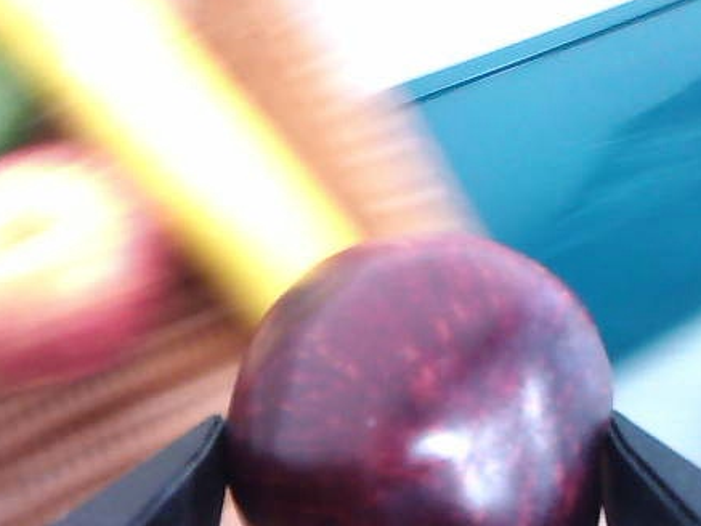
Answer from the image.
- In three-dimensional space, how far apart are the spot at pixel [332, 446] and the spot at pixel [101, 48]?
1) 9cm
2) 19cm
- 2
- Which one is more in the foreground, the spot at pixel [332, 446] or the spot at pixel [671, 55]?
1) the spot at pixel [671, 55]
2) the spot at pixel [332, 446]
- 2
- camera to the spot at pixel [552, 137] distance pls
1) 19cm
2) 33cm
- 2
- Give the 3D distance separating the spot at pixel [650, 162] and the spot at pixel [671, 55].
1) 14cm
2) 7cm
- 2
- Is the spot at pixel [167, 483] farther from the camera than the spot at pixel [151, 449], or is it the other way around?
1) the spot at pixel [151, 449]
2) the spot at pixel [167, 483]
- 1
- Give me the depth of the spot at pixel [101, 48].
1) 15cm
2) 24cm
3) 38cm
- 2
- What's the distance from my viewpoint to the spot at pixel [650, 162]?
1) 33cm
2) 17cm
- 1
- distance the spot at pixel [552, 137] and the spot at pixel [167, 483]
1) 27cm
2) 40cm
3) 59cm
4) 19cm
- 1
